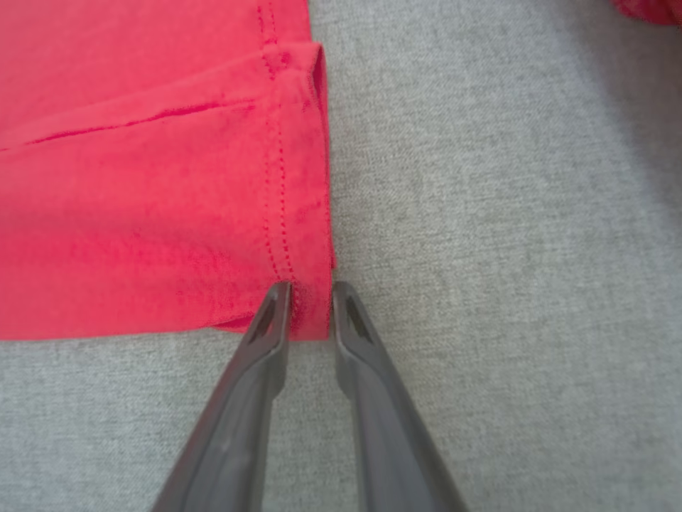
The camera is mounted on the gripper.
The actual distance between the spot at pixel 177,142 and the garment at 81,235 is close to 1.6 in.
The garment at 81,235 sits 3.9 in from the camera.
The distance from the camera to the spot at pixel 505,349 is 3.7 in.
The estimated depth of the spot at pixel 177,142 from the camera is 4.0 in.
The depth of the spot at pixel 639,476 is 3.5 in.
